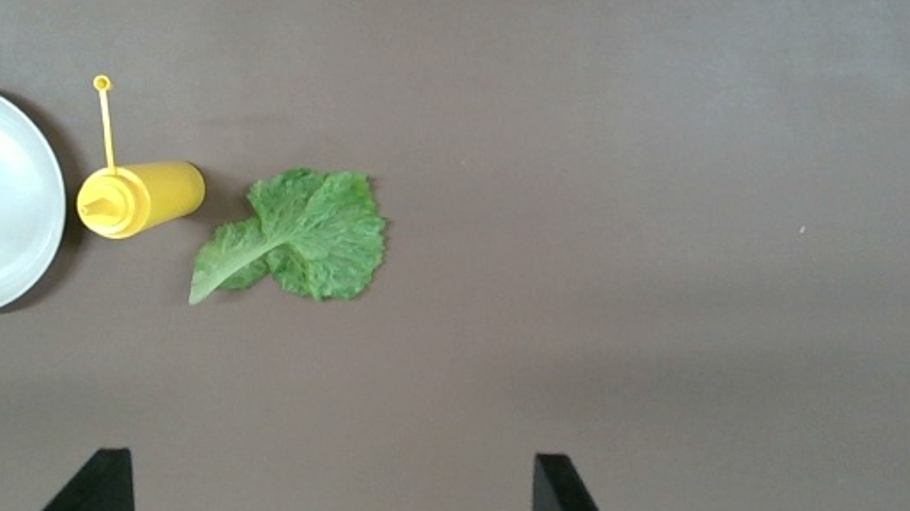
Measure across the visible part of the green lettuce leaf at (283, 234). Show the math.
True size ≈ 14.2 cm
Edges: (212, 237), (382, 232)
Apparent size = √((382 − 212)² + (237 − 232)²) = 170 px
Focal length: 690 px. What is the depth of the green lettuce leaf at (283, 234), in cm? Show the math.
Depth = focal length × true size / apparent size = 690 × 14.2 / 170 = 57.6 cm
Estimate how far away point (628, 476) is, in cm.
60.8
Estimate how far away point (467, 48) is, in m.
0.57
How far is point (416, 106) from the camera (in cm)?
57.6
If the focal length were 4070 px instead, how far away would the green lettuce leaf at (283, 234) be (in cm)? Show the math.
Depth = focal length × true size / apparent size = 4070 × 14.2 / 170 = 340.0 cm
